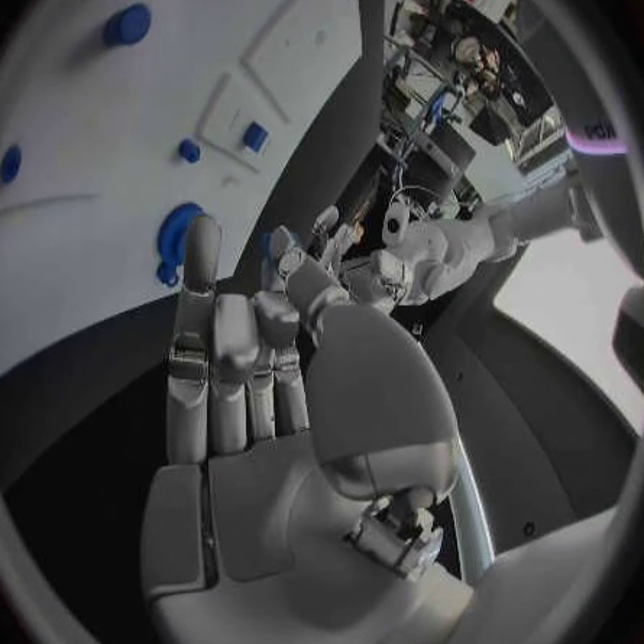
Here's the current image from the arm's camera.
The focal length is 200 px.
Q: Is the spot at pixel column 475, row 407 farther from the camera than the spot at pixel column 313, row 181, or is it the other way around?
A: spot at pixel column 475, row 407
Q: Is the spot at pixel column 220, row 138 farther from the camera than the spot at pixel column 481, row 353, or is it the other way around?
A: spot at pixel column 481, row 353
Q: Is the spot at pixel column 152, row 291 farther from the camera than the spot at pixel column 456, row 308, or is it the other way around?
A: spot at pixel column 456, row 308
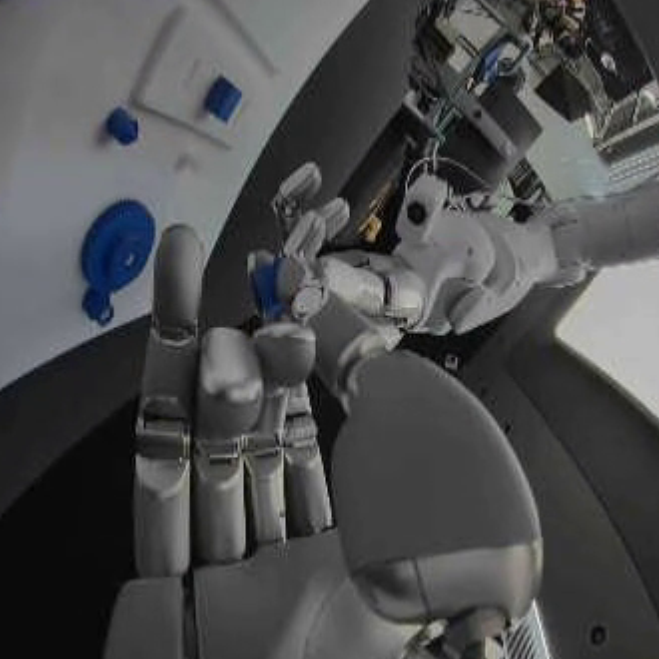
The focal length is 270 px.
Q: Is the spot at pixel column 250, row 82 farther from the camera than the spot at pixel column 544, row 358, or is it the other way around?
A: spot at pixel column 544, row 358
Q: Is the spot at pixel column 248, row 238 farther from the camera than the spot at pixel column 554, row 446, or is it the other way around?
A: spot at pixel column 554, row 446
Q: Is the spot at pixel column 126, row 120 farther from the camera than the spot at pixel column 392, row 138, or is it the other way around?
A: spot at pixel column 392, row 138
